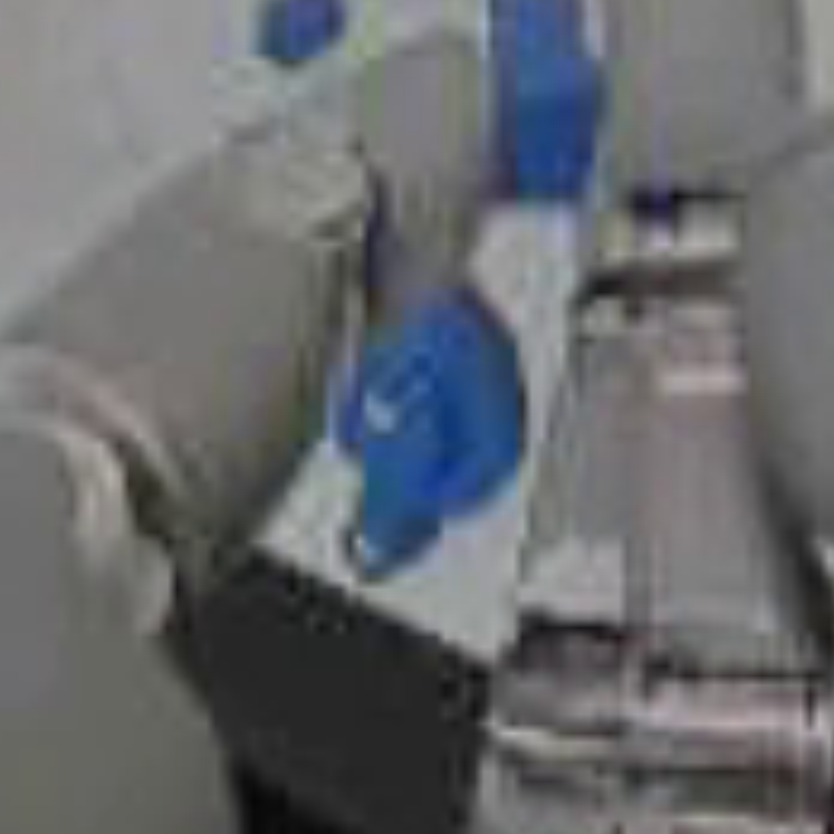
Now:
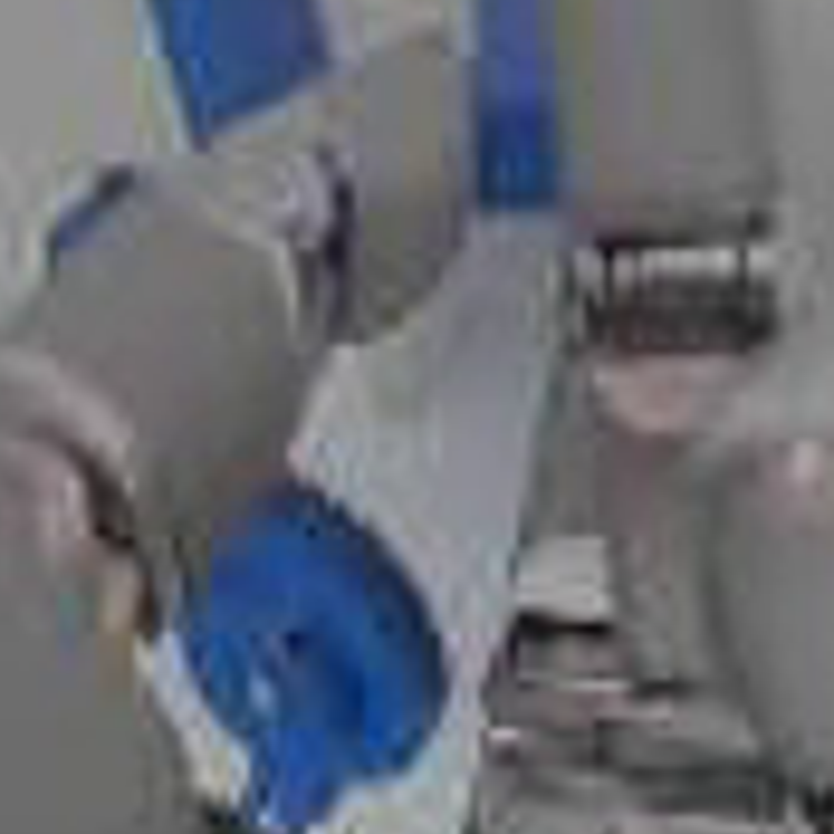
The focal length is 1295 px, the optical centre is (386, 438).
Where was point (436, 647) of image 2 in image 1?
[522, 404]
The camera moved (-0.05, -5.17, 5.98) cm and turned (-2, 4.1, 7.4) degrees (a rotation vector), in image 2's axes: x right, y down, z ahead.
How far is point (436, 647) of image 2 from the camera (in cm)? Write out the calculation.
Match in image 1: (522, 404)
Lens distortion: too large to triangulate
Depth ≈ 23.9 cm
